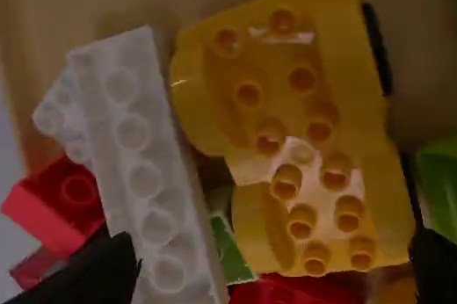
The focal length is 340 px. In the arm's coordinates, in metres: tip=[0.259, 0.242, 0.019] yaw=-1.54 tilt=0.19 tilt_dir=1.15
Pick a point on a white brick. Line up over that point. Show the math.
White brick: pixel (145, 179)
Spot straight below the gripper: (284, 212)
Gap right in the image ≈ -0.048 m
Gap up in the image ≈ 0.007 m
Image right, in the arm's axes = (cos(yaw), sin(yaw)) = (cos(-1.54), sin(-1.54)) = (0.031, -1.000)
Image up, in the arm's axes = (-sin(yaw), cos(yaw)) = (1.000, 0.031)
Move = gap right × image right + gap up × image up = -0.048 × (0.031, -1.000) + 0.007 × (1.000, 0.031) = (0.006, 0.048) m
Goal = tip + move = (0.259, 0.242) + (0.006, 0.048) = (0.265, 0.290) m
Length of the move = √(0.006² + 0.048²) = 0.048 m
Lined up already (within 0.02 m)? 0.048 ≥ 0.02, so no
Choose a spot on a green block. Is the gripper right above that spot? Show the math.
Green block: pixel (228, 249)
Spot straight below the gripper: (284, 212)
Gap right in the image ≈ -0.018 m
Gap up in the image ≈ -0.015 m
Image right, in the arm's axes = (cos(yaw), sin(yaw)) = (cos(-1.54), sin(-1.54)) = (0.031, -1.000)
Image up, in the arm's axes = (-sin(yaw), cos(yaw)) = (1.000, 0.031)
Move = gap right × image right + gap up × image up = -0.018 × (0.031, -1.000) + (-0.015) × (1.000, 0.031) = (-0.016, 0.018) m
Goal = tip + move = (0.259, 0.242) + (-0.016, 0.018) = (0.243, 0.260) m
Length of the move = √((-0.016)² + 0.018²) = 0.024 m
Lined up (within 0.02 m)? 0.024 ≥ 0.02, so no
